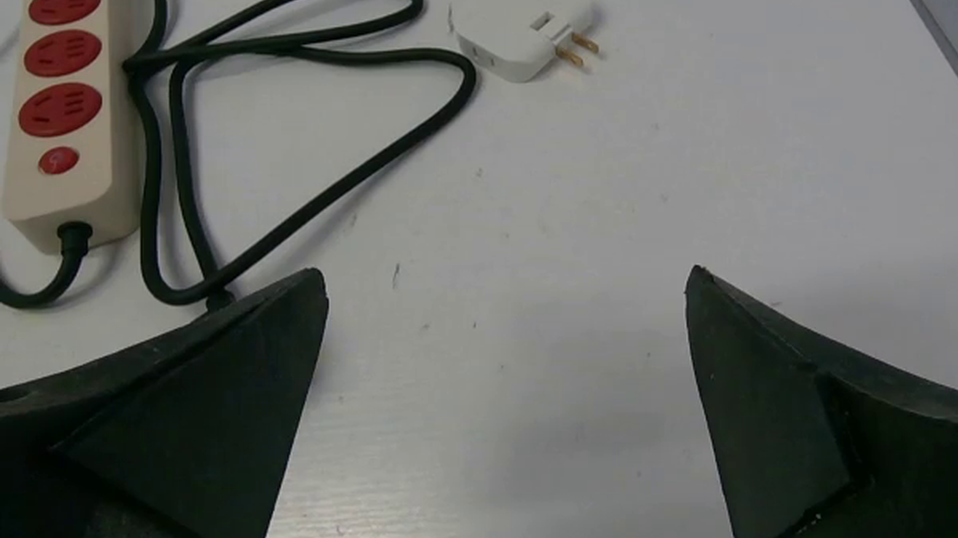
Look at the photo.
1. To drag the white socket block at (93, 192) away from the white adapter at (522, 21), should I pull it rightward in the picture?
No.
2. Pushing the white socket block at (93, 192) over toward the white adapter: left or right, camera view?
Right.
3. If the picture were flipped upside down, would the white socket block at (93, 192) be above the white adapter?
Yes.
